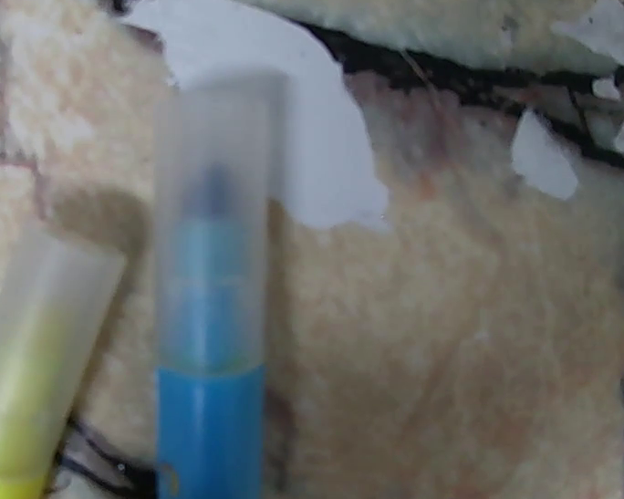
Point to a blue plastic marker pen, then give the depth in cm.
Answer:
(210, 435), 7.5 cm

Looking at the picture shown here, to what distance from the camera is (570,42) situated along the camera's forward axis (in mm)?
94

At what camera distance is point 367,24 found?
8.9 centimetres

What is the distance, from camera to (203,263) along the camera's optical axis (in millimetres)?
74

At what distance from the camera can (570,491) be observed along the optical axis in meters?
0.102

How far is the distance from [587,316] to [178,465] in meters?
0.072

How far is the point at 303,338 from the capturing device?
9.1 centimetres

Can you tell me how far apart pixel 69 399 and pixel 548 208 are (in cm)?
8.0

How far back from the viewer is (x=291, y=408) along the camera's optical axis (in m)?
0.092

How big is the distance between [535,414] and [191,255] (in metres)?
0.066

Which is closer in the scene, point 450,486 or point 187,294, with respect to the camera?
point 187,294

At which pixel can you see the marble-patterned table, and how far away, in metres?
(508, 361), 0.097 metres

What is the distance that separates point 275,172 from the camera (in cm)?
8.8

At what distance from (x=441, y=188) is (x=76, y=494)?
76 mm

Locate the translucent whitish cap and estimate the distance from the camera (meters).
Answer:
(217, 196), 0.075 meters

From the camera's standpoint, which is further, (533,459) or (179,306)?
(533,459)

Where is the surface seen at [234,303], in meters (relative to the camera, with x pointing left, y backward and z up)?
(0.009, -0.075, -0.007)

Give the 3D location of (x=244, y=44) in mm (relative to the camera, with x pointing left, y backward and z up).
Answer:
(9, -86, 30)

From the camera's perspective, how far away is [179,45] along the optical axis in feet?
0.278
